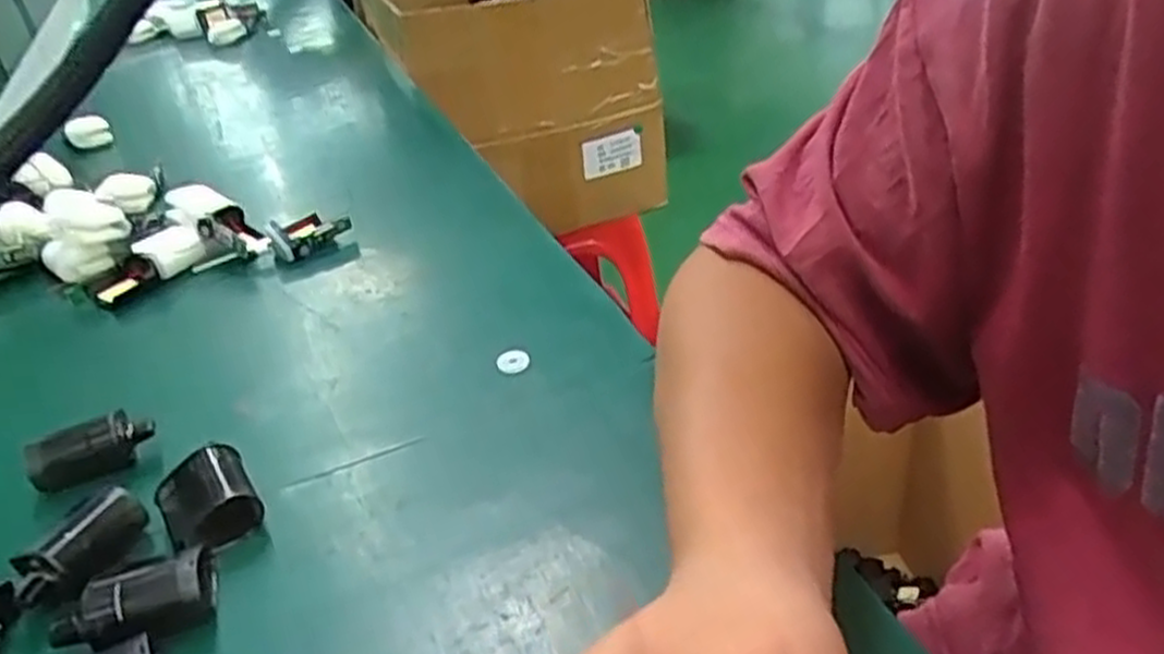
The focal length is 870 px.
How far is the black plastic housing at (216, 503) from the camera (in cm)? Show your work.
Opposite edges: (163, 520), (250, 479)
True size ~ 4.2 cm
Apparent size = sqrt((250 - 163)**2 + (520 - 479)**2) = 96 px
Distance = focal length * true size / apparent size = 870 * 4.2 / 96 = 38.1 cm
